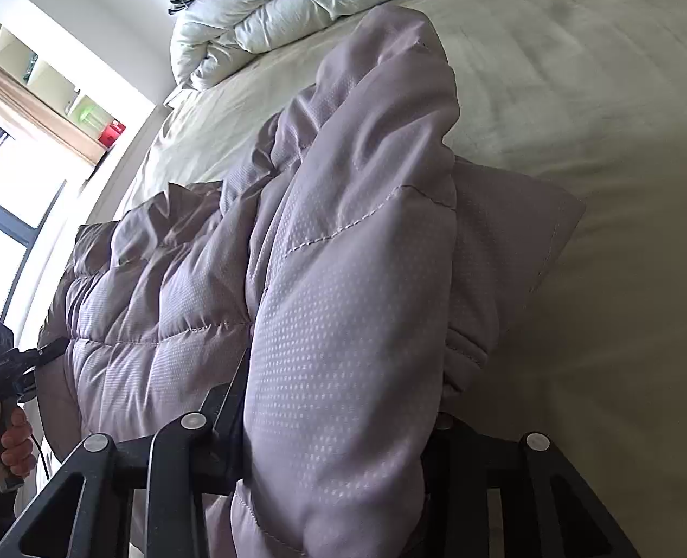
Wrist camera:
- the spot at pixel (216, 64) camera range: 68.3 centimetres
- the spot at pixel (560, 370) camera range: 14.6 centimetres
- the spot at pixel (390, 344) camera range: 6.9 centimetres
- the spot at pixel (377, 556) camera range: 5.3 centimetres
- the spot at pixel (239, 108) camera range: 54.2 centimetres
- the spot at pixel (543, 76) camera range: 23.3 centimetres
